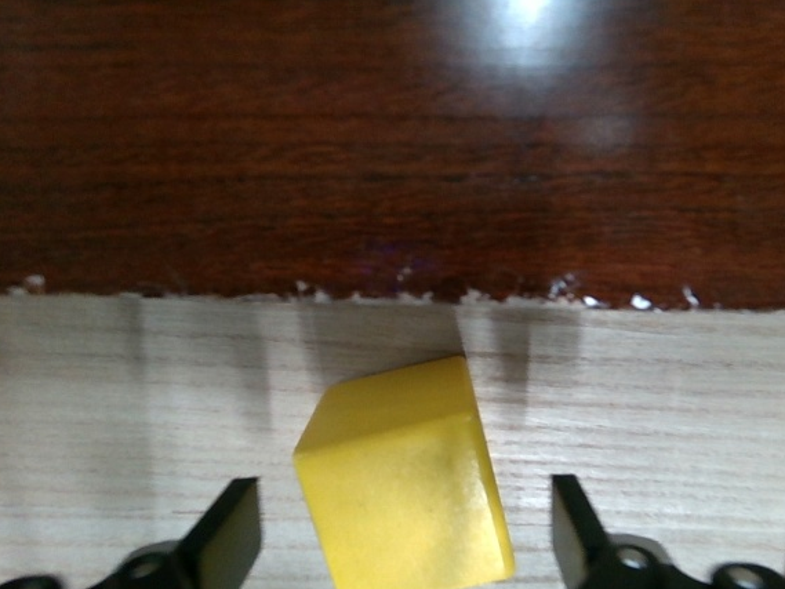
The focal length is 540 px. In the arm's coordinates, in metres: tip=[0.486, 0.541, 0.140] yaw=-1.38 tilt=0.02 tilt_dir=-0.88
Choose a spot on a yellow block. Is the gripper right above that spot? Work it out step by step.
Yellow block: pixel (404, 480)
Going straight down, the gripper lands at: (405, 488)
Gap right in the image: about 0.001 m
Gap up in the image: about 0.016 m
Image right, in the arm's axes = (cos(yaw), sin(yaw)) = (cos(-1.38), sin(-1.38)) = (0.190, -0.982)
Image up, in the arm's axes = (-sin(yaw), cos(yaw)) = (0.982, 0.190)
Move = gap right * image right + gap up * image up = 0.001 * (0.190, -0.982) + 0.016 * (0.982, 0.190) = (0.016, 0.002) m
Goal = tip + move = (0.486, 0.541) + (0.016, 0.002) = (0.502, 0.543) m
Distance to move = sqrt(0.016^2 + 0.002^2) = 0.016 m
Lined up (within 0.02 m)? 0.016 < 0.02, so yes
